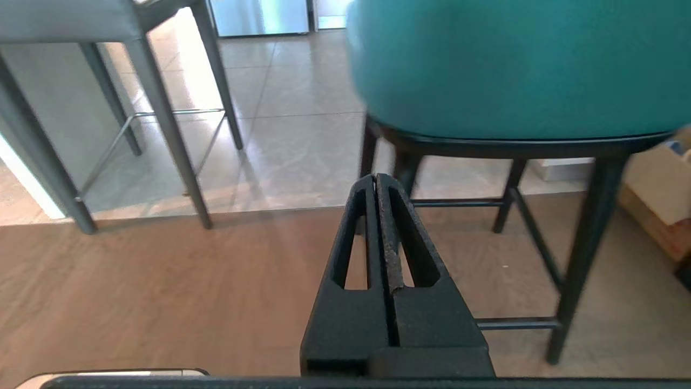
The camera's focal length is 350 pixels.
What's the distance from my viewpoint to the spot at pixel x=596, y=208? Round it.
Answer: 49 cm.
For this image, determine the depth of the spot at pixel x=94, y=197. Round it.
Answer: 114 cm.
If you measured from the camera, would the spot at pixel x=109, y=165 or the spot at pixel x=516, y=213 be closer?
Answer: The spot at pixel x=516, y=213.
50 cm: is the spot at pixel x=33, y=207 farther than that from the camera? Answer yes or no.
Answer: Yes.
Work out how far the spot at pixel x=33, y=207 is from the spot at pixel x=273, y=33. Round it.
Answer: 178 cm.
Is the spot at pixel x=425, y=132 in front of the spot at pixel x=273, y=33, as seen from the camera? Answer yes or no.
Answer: Yes.
